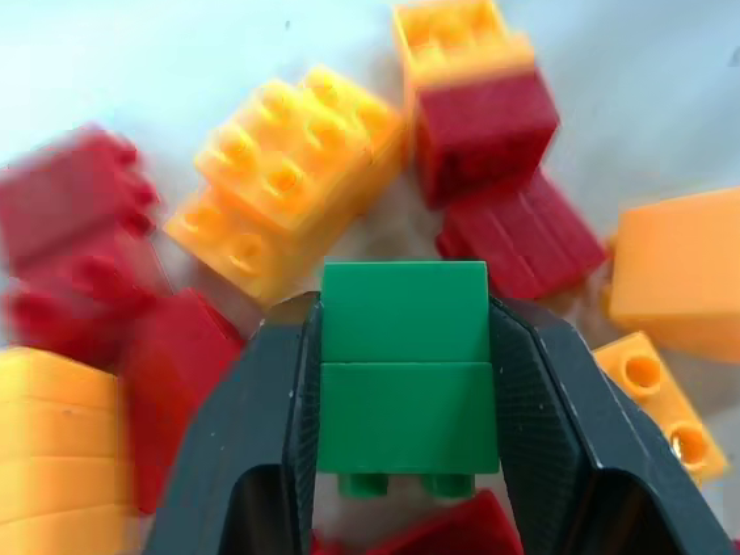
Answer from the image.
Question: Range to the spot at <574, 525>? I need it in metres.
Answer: 0.061 metres

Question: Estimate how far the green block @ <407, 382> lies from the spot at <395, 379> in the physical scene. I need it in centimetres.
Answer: 0.2 centimetres

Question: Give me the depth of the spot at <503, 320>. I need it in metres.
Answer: 0.083 metres

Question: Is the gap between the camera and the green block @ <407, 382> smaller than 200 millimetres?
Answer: Yes

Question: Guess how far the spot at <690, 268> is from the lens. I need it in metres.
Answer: 0.112 metres

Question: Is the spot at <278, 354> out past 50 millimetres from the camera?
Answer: Yes

